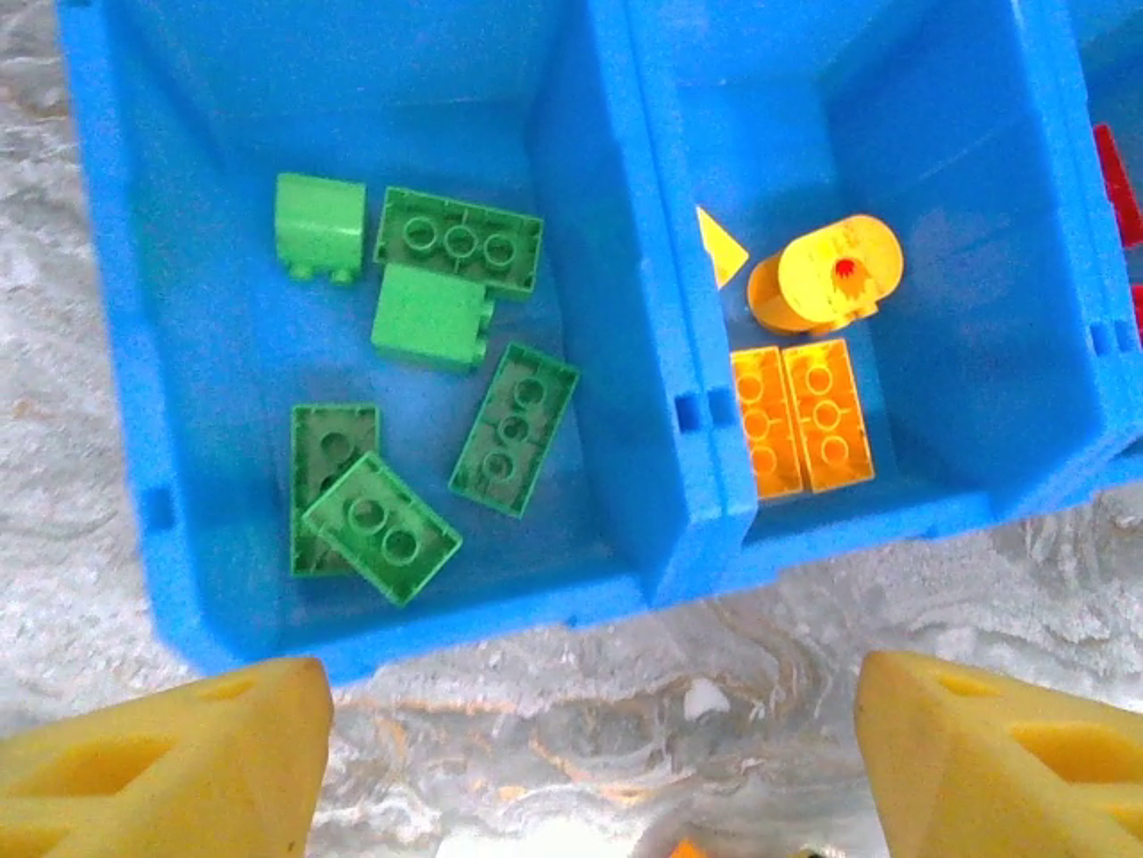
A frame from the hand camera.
Would the green lego located at (533, 385) turn out narrow enough for fingers spreading to 2 in? Return a boolean.
true

To place the yellow lego located at (818, 374) at the green lego located at (533, 385), which direction across the image would it travel, left or right?
left

